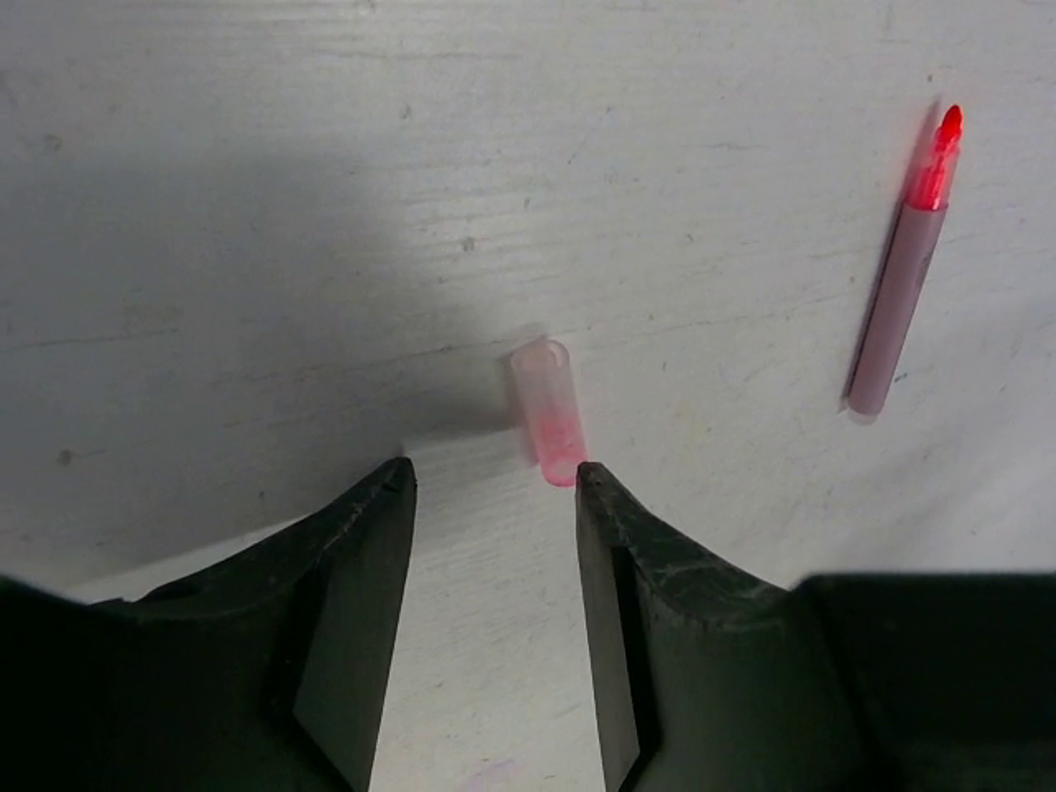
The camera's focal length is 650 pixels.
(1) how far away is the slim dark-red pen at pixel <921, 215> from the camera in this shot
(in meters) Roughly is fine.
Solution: Depth: 0.18 m.
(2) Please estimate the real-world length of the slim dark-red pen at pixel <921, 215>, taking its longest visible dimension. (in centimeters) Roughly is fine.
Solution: I'd guess 10 cm.
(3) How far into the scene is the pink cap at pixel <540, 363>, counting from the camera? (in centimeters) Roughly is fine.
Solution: Depth: 15 cm.
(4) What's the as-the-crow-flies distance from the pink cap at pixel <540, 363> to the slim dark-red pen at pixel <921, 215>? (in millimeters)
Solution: Around 121 mm.
